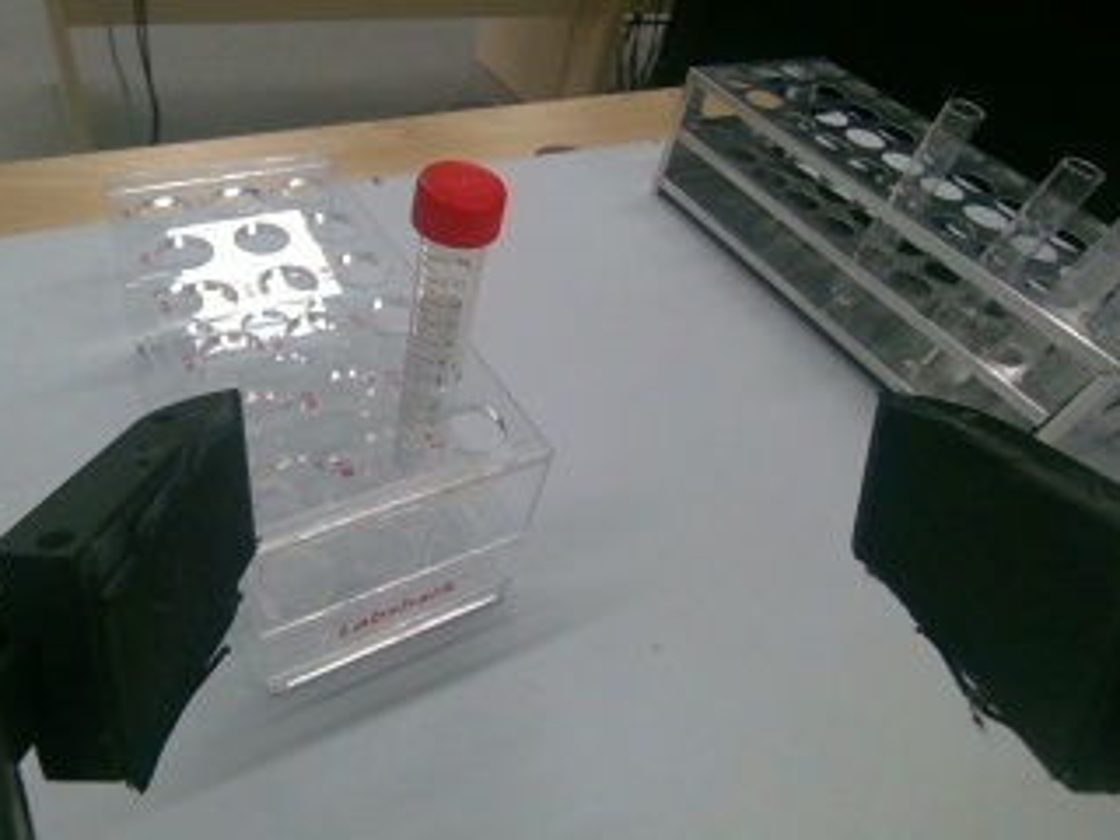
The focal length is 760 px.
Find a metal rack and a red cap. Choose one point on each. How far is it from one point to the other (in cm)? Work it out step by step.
Metal rack: pixel (782, 215), depth ≈ 36.8 cm
Red cap: pixel (456, 190), depth ≈ 17.0 cm
Difference in the image plane ≈ 16.1 cm
Depth difference = 36.8 − 17.0 = 19.8 cm
Total distance = √(difference in the image plane² + depth difference²) = √(16.1² + 19.8²) = 25.5 cm
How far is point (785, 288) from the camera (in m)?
0.375
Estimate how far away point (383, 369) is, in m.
0.209
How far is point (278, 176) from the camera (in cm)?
26.7
